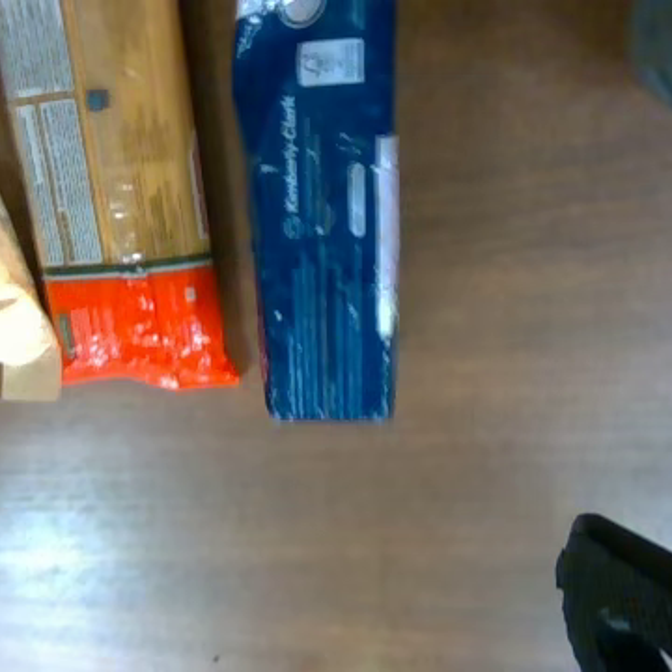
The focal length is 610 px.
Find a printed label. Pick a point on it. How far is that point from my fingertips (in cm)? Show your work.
Where the fingertips would meet: at (260, 551), depth ≈ 9.5 cm
Printed label: at (329, 56), depth ≈ 20.7 cm
Ahead = object depth − fingertip depth = 20.7 − 9.5 = 11.2 cm
Right of the fingertips ≈ 2.2 cm
Down from the fingertips ≈ -13.0 cm
Straight-line distance = √(ahead² + right² + down²) = √(11.2² + 2.2² + (-13.0)²) = 17.3 cm
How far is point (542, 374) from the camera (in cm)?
30.3
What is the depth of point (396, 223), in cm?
22.5
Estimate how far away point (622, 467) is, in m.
0.311
